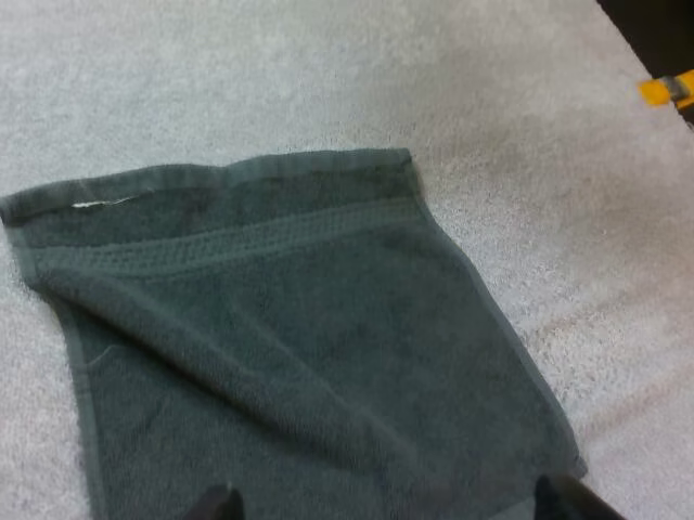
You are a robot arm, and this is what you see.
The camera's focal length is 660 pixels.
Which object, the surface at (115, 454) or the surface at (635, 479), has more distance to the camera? the surface at (635, 479)
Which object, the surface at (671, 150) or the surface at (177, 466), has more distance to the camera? the surface at (671, 150)
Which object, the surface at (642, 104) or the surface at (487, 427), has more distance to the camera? the surface at (642, 104)
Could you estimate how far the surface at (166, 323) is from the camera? 304 millimeters
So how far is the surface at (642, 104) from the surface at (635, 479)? 271 millimeters
